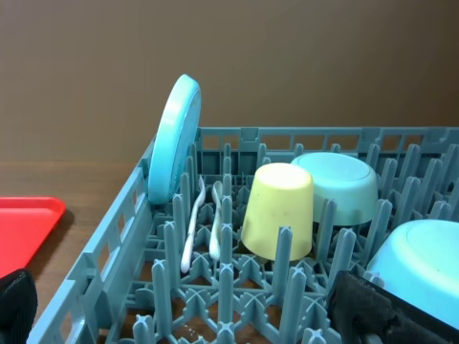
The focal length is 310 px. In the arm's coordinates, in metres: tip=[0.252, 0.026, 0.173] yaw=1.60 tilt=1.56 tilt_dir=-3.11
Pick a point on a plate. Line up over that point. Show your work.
Plate: pixel (172, 143)
Spot straight below the gripper: below the image
Error right in the image ~ -0.018 m
Error up in the image ~ 0.256 m
Image right, in the arm's axes = (cos(yaw), sin(yaw)) = (cos(1.60), sin(1.60)) = (-0.029, 1.000)
Image up, in the arm's axes = (-sin(yaw), cos(yaw)) = (-1.000, -0.029)
Move = error right * image right + error up * image up = -0.018 * (-0.029, 1.000) + 0.256 * (-1.000, -0.029) = (-0.255, -0.025) m
New position = tip + move = (0.252, 0.026) + (-0.255, -0.025) = (-0.003, 0.001) m
Length of the move = sqrt((-0.255)**2 + (-0.025)**2) = 0.256 m
Lined up to begin with (within 0.02 m)? 0.256 >= 0.02, so no
